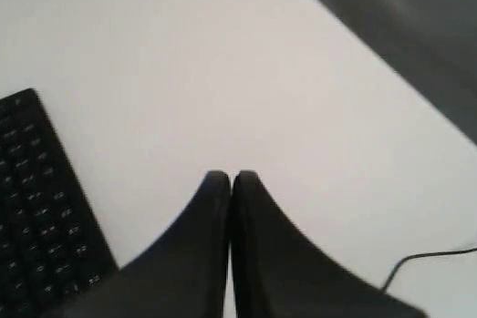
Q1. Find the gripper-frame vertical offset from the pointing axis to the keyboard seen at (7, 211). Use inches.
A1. 6.5 in down

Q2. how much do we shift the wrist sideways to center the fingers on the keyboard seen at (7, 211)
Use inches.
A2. 7.7 in to the left

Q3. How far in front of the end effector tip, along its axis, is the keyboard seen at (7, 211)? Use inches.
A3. 9.9 in

